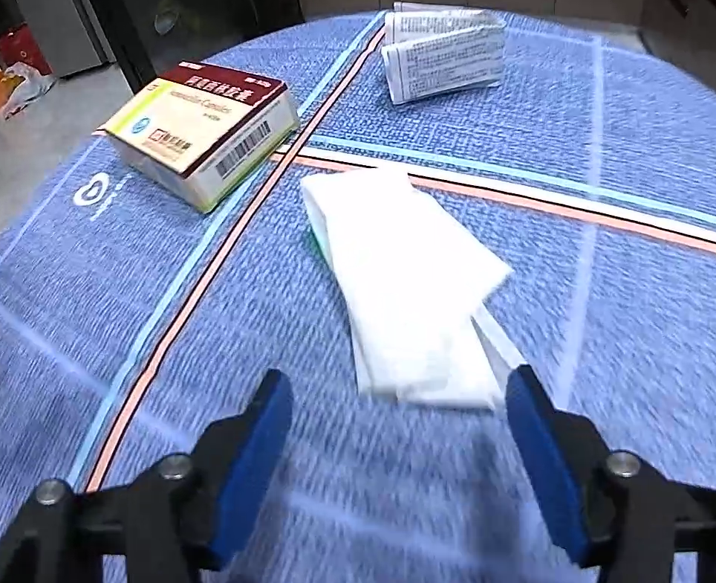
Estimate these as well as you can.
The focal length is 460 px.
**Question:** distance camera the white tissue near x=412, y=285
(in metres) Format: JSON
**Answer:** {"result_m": 0.169}

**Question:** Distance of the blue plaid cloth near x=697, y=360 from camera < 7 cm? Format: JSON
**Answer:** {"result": false}

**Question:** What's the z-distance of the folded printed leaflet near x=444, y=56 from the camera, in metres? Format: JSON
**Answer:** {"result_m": 0.220}

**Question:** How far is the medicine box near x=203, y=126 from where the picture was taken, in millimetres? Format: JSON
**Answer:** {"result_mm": 214}

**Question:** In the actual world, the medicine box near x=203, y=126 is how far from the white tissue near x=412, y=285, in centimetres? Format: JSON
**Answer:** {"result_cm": 13.6}

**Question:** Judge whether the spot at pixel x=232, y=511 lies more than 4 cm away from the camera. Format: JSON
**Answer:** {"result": true}

